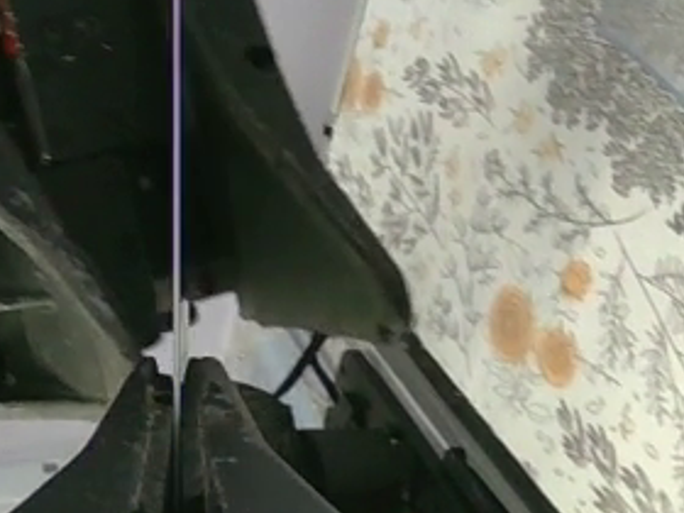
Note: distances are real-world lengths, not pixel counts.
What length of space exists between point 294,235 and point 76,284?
0.185ft

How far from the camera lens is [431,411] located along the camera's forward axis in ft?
2.044

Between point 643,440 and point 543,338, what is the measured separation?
82 millimetres

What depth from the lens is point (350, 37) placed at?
31.68 inches

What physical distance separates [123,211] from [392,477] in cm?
40.3

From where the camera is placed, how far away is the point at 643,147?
0.482 metres

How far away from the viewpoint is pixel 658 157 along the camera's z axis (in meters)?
0.473

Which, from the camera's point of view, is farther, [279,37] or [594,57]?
[279,37]

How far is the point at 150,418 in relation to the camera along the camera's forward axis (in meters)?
0.116

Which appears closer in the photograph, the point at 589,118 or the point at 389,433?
the point at 589,118

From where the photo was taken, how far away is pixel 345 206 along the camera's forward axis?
8.72 inches

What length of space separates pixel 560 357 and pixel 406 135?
0.202m

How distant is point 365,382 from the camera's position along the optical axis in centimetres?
68.3

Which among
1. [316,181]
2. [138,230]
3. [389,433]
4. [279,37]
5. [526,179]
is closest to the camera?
[316,181]

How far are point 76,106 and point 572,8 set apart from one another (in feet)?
1.117

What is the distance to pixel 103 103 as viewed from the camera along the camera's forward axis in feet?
0.830

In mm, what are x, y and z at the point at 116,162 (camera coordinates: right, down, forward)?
(-55, -23, 253)

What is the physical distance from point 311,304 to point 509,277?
34.7 centimetres

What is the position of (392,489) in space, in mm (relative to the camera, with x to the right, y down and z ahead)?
(26, 134, 618)

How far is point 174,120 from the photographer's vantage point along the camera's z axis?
258mm

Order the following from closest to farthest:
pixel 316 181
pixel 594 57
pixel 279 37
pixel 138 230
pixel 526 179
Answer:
pixel 316 181 < pixel 138 230 < pixel 594 57 < pixel 526 179 < pixel 279 37

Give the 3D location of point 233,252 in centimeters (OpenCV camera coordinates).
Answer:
(-2.7, -0.1, 25.7)
